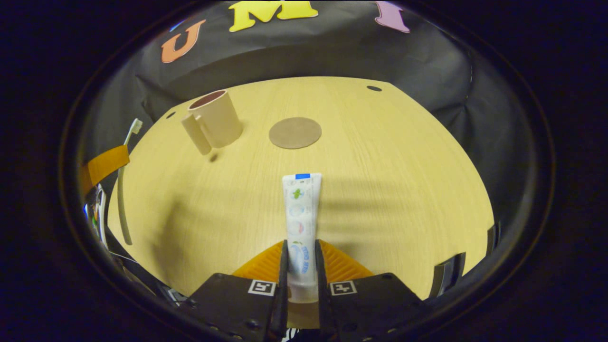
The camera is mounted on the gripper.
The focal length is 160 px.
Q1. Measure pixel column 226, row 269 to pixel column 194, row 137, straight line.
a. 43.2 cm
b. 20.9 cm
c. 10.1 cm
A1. b

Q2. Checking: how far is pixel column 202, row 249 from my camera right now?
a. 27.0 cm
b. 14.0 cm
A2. b

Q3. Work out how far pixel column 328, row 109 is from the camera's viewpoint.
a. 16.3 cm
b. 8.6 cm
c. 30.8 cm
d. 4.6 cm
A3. c

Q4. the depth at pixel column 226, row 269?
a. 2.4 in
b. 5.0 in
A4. b

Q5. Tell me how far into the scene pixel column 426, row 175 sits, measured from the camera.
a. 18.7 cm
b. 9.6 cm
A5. a

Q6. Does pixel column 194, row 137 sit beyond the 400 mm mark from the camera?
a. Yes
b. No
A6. b

